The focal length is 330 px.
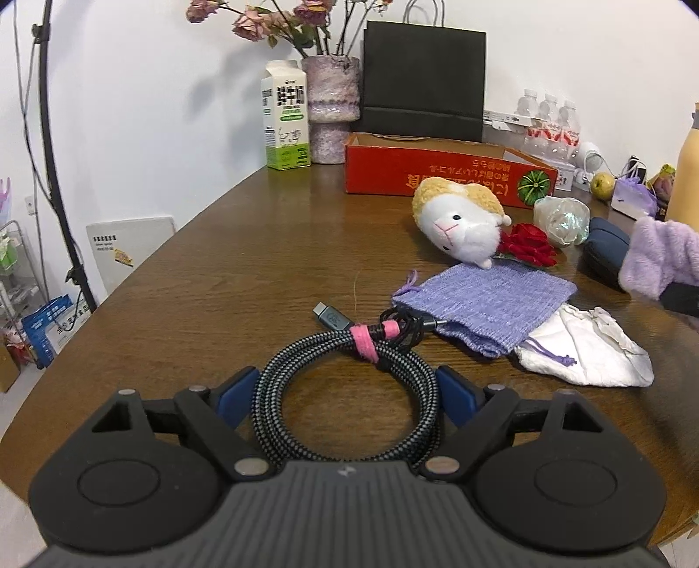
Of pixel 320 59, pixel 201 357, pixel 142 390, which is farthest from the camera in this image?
pixel 320 59

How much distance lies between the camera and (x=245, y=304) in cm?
22.8

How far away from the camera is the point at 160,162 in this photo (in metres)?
0.78

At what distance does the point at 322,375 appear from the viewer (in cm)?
17.2

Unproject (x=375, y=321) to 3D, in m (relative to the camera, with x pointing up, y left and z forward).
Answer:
(-0.020, -0.018, 0.212)

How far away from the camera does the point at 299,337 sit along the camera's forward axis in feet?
0.65

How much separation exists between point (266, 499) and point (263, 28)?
64.4 cm

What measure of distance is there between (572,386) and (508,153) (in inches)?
22.40

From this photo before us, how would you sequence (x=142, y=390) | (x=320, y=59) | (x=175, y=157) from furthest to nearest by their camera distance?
(x=175, y=157) > (x=320, y=59) > (x=142, y=390)

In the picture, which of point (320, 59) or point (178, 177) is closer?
point (320, 59)

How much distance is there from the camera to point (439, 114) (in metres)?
0.58

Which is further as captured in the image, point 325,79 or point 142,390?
point 325,79

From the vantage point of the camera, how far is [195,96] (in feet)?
2.22

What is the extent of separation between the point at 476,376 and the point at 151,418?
0.521 ft

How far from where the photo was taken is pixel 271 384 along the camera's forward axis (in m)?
0.14

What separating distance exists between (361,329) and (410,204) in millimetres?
298

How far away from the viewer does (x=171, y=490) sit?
0.05 metres

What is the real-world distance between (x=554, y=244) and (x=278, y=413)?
32.9 cm

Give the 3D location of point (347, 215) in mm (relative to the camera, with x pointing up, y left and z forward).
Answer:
(90, 1, 380)

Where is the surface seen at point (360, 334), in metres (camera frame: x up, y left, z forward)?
(-0.022, -0.006, 0.166)

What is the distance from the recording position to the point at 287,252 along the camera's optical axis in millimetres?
298

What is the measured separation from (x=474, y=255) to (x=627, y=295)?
0.592 ft

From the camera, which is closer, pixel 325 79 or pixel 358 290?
pixel 358 290
